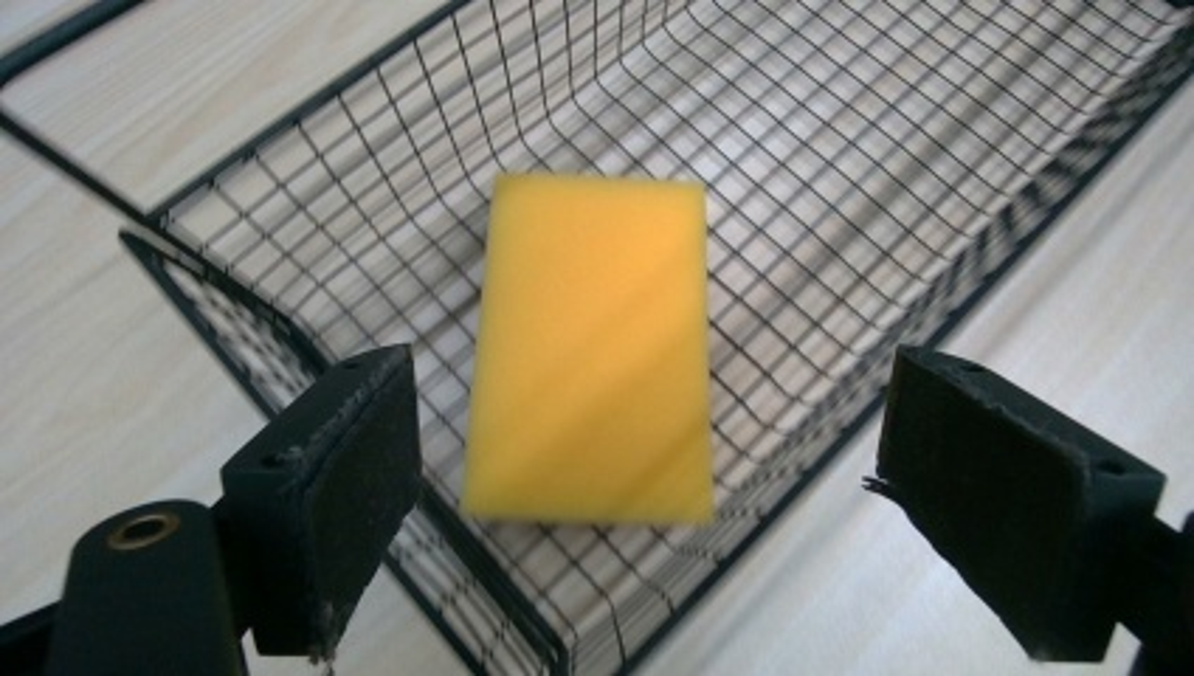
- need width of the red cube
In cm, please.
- I can't find the red cube in this picture.
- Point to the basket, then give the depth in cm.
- column 871, row 170, 23.3 centimetres
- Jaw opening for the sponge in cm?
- 6.8 centimetres
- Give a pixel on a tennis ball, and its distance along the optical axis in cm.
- I'd need a view that shows the tennis ball, and this one doesn't.
